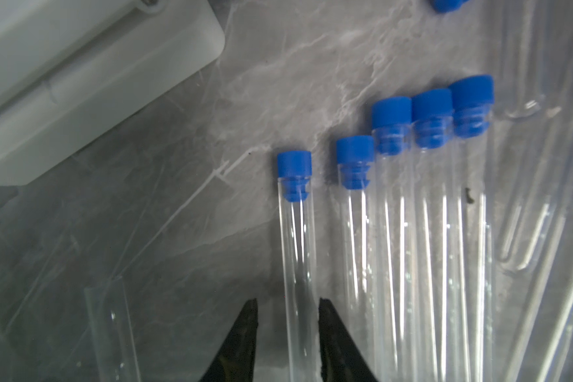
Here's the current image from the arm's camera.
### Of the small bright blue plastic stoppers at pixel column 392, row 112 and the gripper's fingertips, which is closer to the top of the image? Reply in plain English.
The small bright blue plastic stoppers at pixel column 392, row 112 is closer to the top edge than the gripper's fingertips.

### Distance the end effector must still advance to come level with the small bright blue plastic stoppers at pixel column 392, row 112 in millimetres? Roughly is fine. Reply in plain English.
Roughly 30 millimetres.

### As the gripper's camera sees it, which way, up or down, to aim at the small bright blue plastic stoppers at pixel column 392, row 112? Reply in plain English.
Up, as the camera sees it.

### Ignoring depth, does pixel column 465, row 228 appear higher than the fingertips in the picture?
Yes.

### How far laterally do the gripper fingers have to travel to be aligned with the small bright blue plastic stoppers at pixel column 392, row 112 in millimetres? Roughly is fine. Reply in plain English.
That's 41 millimetres to the right.

